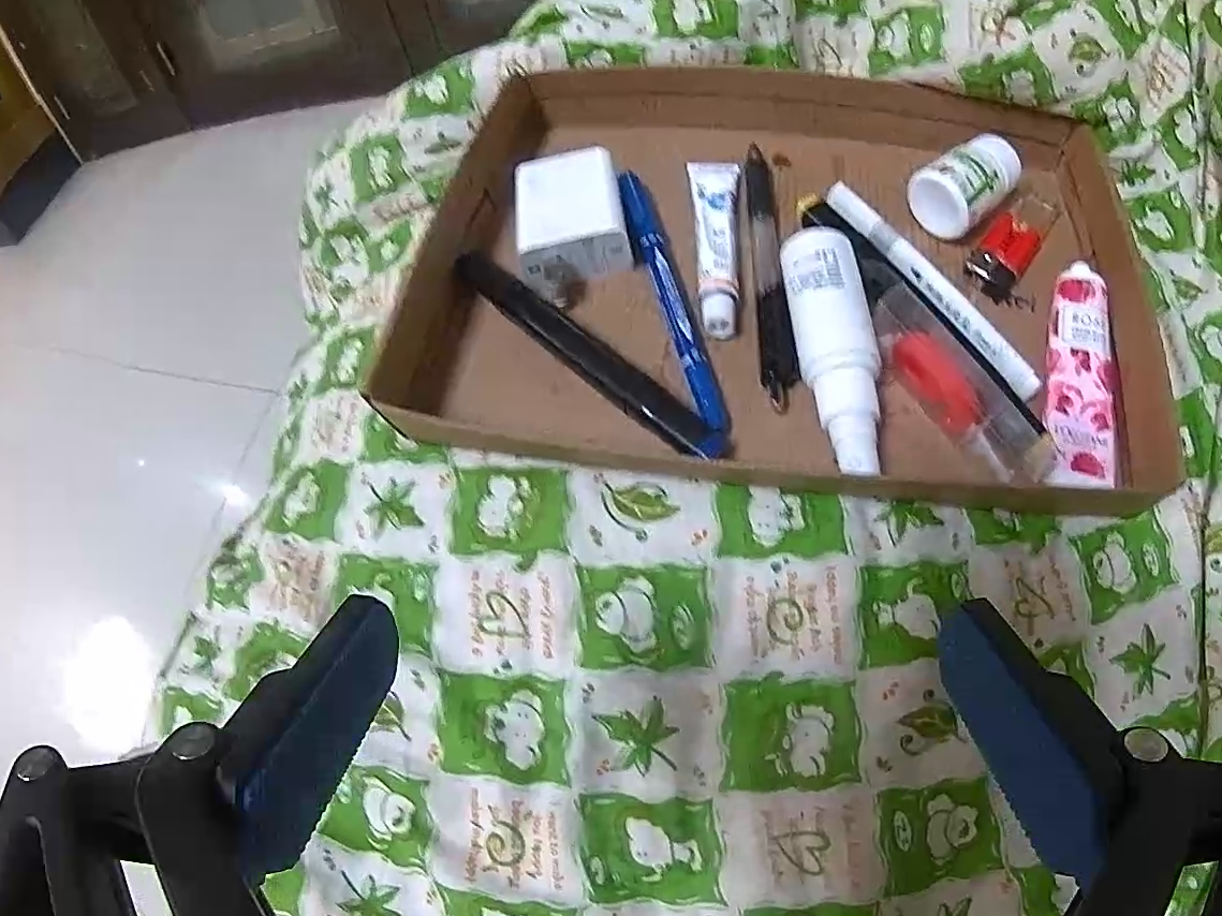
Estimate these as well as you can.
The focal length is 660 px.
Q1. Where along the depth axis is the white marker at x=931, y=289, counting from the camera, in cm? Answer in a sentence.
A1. From the viewpoint of this photo, the white marker at x=931, y=289 is 24.8 cm away.

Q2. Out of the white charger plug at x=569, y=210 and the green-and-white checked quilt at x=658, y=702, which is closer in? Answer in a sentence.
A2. Comparing how far the white charger plug at x=569, y=210 and the green-and-white checked quilt at x=658, y=702 are from the camera, the nearer is the green-and-white checked quilt.

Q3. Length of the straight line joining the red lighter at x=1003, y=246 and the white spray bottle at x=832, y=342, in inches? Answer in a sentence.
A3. Going straight from the red lighter at x=1003, y=246 to the white spray bottle at x=832, y=342 covers 4.4 in.

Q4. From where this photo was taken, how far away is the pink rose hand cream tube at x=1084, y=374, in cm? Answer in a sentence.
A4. From the viewpoint of this photo, the pink rose hand cream tube at x=1084, y=374 is 22.7 cm away.

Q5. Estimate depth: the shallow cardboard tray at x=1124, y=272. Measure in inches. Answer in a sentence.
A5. In camera coordinates, the shallow cardboard tray at x=1124, y=272 has a depth of 9.1 in.

